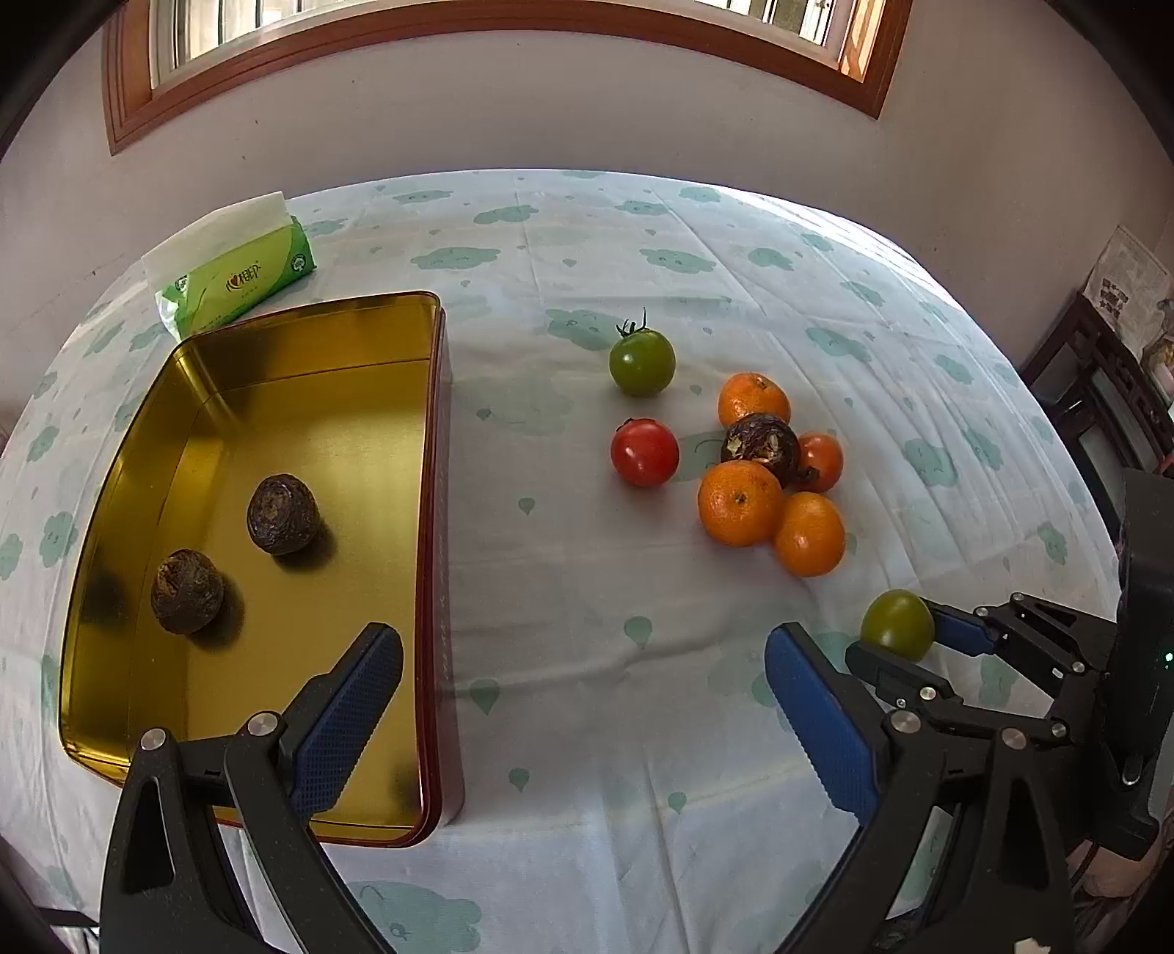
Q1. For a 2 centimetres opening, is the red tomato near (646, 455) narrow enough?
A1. nope

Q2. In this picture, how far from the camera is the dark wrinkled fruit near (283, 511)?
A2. 159 millimetres from the camera.

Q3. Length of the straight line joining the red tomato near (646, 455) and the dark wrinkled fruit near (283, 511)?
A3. About 159 millimetres apart.

